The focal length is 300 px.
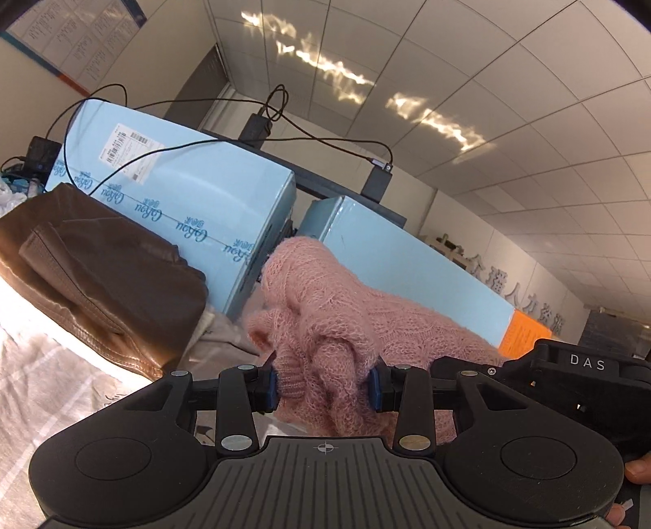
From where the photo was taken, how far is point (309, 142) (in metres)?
4.064

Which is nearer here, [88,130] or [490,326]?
[88,130]

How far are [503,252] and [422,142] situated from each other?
2.528 metres

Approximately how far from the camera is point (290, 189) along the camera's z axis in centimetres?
45.9

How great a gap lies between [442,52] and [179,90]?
2.709 m

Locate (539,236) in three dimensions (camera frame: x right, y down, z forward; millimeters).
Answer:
(3163, -656, 3690)

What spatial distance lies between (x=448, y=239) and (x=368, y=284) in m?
4.343

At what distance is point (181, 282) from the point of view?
1.118ft

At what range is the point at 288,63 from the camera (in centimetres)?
267.8

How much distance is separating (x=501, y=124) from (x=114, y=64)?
128.37 inches

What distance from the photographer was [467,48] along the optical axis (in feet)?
4.881

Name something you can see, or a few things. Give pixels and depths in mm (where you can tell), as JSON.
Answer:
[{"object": "folded brown leather-look jacket", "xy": [101, 280], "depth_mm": 212}, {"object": "pale blue cardboard boxes", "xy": [191, 203], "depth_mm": 421}, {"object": "fuzzy pink cable-knit sweater", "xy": [325, 325]}]

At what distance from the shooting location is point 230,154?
16.38 inches

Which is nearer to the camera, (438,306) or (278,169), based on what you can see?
(278,169)

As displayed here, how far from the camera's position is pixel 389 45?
185.0 centimetres

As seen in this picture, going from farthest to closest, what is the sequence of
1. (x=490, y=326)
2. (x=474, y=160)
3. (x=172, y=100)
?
(x=474, y=160) → (x=172, y=100) → (x=490, y=326)

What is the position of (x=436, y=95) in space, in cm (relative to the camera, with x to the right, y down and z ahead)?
(98.1, -165.8, 222.8)

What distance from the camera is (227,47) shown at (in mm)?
2641
